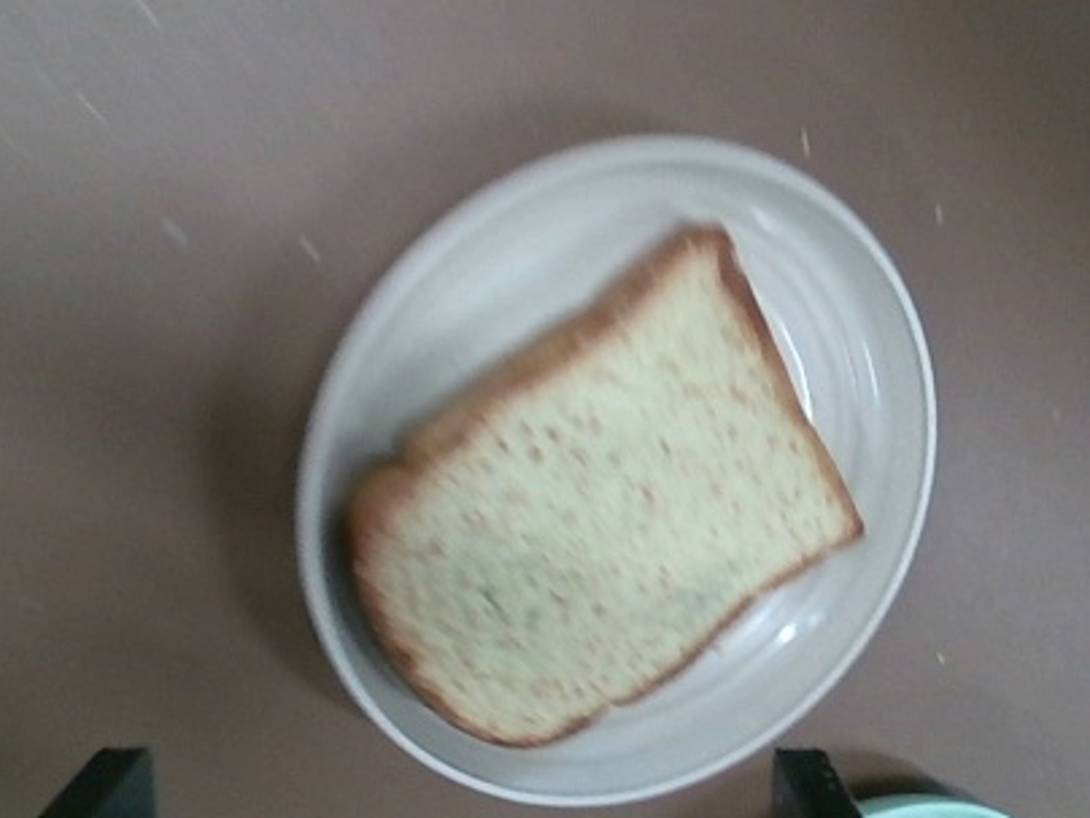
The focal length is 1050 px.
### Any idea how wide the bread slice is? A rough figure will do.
0.14 m

